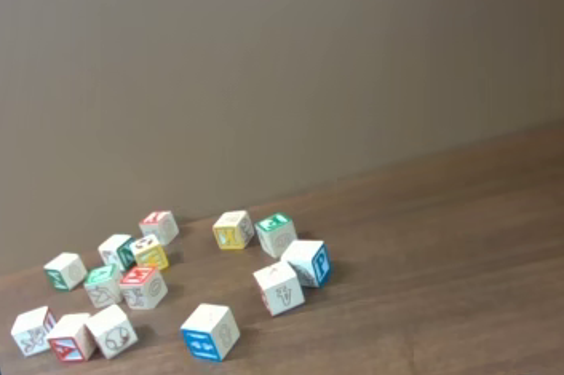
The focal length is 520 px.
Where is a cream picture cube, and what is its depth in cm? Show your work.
Pixel: (109, 324)
Endpoints: (100, 311), (123, 350)
Apparent size = √((123 − 100)² + (350 − 311)²) = 45 px
Physical size ≈ 3.8 cm
Depth = focal length × physical size ÷ apparent size = 520 × 3.8 ÷ 45 = 43.9 cm
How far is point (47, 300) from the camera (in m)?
0.572
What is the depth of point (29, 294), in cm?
59.8
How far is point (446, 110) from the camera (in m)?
0.594
